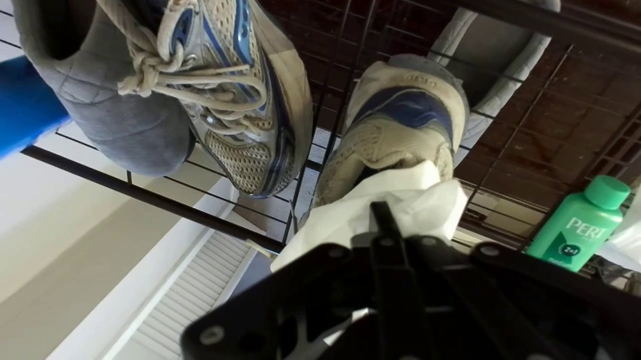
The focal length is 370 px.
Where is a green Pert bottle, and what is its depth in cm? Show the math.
Position in the image: (576, 230)
Edges: (559, 205), (604, 242)
Size in the image = √((604 - 559)² + (242 - 205)²) = 58 px
Actual size ≈ 4.1 cm
Depth = focal length × actual size / size in the image = 370 × 4.1 / 58 = 26.2 cm
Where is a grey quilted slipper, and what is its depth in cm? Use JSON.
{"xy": [115, 120], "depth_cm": 27.4}
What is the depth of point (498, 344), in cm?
7.5
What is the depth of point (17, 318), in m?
0.92
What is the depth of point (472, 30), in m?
0.36
